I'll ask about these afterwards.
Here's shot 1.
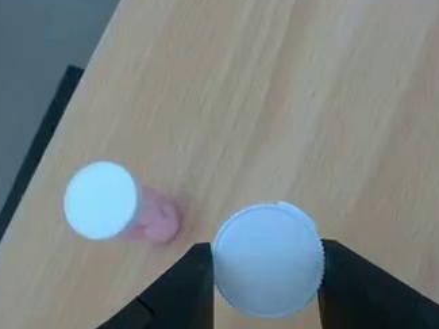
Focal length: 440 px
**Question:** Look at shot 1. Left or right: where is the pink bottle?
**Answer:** left

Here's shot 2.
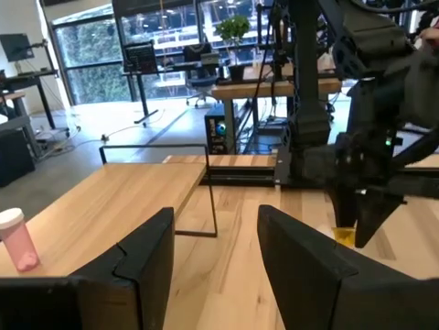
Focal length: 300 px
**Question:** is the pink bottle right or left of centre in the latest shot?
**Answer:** left

